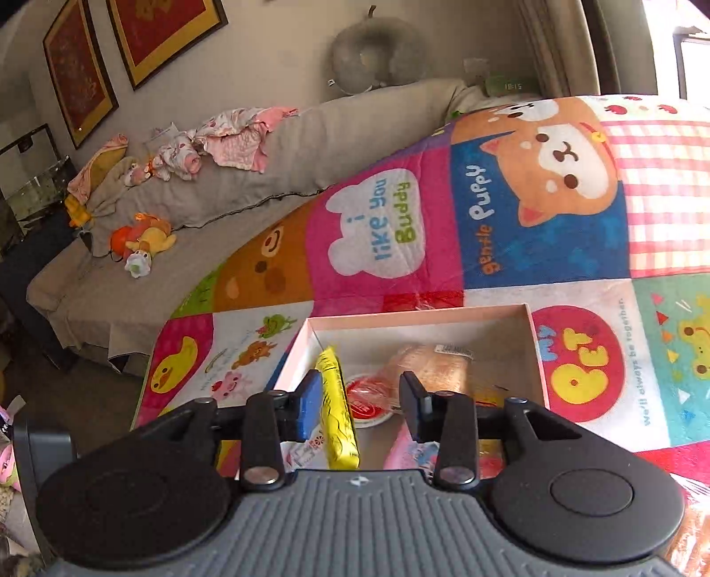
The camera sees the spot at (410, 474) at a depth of 58 mm.
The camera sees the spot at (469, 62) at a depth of 823 mm.
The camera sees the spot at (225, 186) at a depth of 1133 mm.
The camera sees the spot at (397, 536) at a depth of 42 mm.
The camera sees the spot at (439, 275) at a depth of 366 mm.
